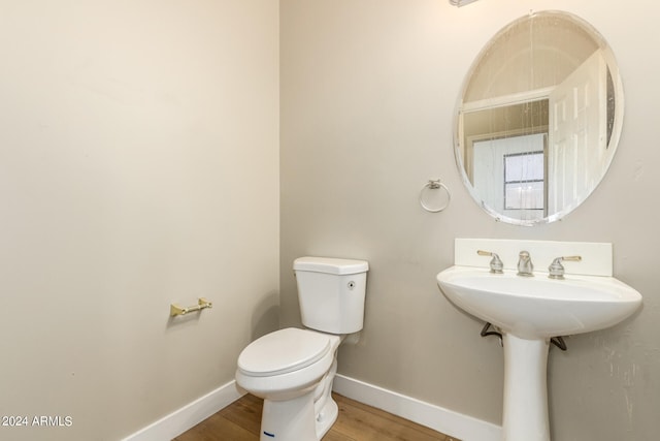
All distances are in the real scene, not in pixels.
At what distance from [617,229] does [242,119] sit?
1743 mm

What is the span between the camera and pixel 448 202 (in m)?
1.38

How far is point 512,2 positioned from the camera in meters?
1.24

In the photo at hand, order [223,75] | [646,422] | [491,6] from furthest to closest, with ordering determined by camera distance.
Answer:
[223,75], [491,6], [646,422]

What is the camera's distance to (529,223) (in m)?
1.22

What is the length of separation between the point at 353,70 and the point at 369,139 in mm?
399

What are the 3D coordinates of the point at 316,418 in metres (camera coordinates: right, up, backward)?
(-0.06, -0.90, -1.38)

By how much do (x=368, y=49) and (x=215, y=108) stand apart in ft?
2.81

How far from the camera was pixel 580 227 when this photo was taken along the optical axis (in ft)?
3.71

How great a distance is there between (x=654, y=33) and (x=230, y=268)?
1951mm

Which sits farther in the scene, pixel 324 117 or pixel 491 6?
pixel 324 117

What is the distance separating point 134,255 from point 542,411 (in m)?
1.65

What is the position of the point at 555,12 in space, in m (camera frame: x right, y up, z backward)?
(0.87, 0.80, -1.18)

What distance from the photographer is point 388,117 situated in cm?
153

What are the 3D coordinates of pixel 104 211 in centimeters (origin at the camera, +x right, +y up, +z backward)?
(-86, 4, -116)

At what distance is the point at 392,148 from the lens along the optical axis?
59.8 inches

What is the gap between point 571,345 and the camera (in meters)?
1.15

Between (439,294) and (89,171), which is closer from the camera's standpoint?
(89,171)

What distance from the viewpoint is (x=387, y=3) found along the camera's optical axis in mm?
1526

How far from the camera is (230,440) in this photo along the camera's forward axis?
136cm

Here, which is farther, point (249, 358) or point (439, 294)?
point (439, 294)

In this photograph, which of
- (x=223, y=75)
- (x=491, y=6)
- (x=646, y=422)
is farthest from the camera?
(x=223, y=75)

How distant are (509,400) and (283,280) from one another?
1301mm
